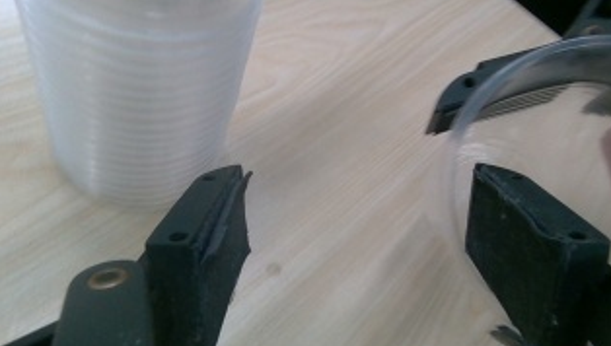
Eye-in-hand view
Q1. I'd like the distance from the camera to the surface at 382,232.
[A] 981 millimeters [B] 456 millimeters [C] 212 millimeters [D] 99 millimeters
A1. [C]

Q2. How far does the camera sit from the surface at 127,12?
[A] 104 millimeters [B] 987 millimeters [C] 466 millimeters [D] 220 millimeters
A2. [A]

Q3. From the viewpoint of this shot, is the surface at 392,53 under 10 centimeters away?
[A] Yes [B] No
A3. [B]

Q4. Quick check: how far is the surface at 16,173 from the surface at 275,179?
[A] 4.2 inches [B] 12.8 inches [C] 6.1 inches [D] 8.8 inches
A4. [A]

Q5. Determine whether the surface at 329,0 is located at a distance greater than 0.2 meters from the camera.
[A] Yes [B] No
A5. [A]

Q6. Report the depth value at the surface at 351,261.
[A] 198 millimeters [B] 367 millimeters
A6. [A]

